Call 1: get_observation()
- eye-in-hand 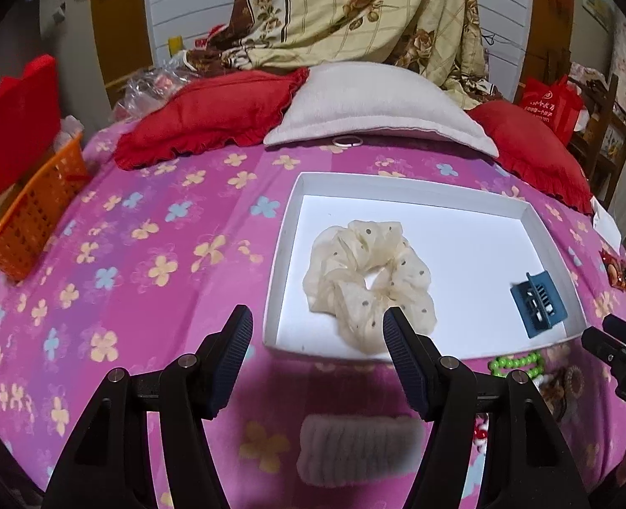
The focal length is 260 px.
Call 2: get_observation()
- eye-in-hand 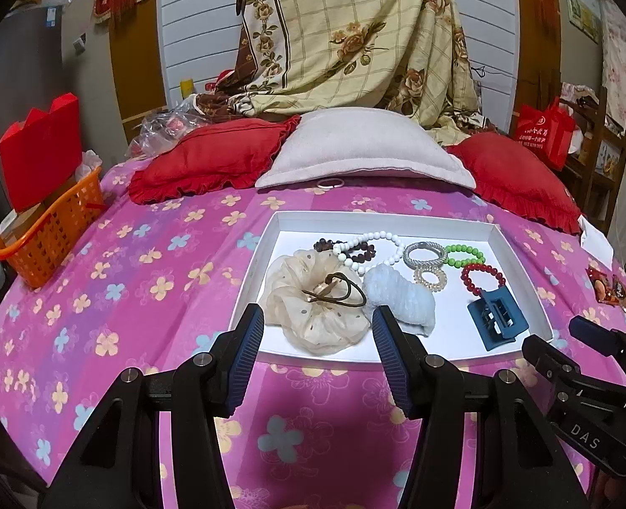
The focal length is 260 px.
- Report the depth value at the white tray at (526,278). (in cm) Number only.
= 24.3
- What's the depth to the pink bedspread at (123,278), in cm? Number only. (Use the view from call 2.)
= 31.1
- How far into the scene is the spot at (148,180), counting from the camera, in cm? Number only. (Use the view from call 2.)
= 49.3
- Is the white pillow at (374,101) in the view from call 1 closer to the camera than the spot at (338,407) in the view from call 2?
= no
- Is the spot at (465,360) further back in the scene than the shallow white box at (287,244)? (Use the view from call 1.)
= no
